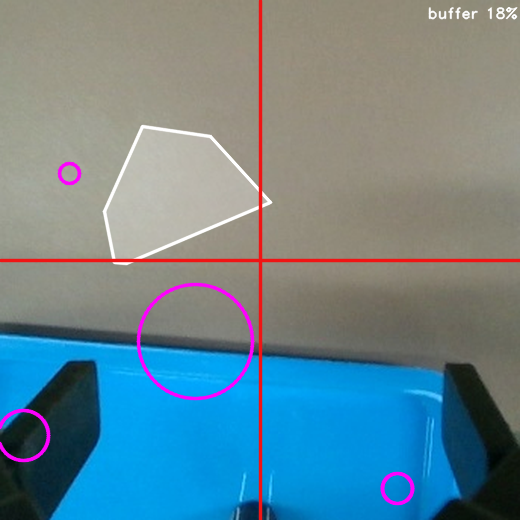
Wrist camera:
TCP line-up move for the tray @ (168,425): Left 0.074 m and down 0.107 m.
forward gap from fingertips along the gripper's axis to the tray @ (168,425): 0.182 m.
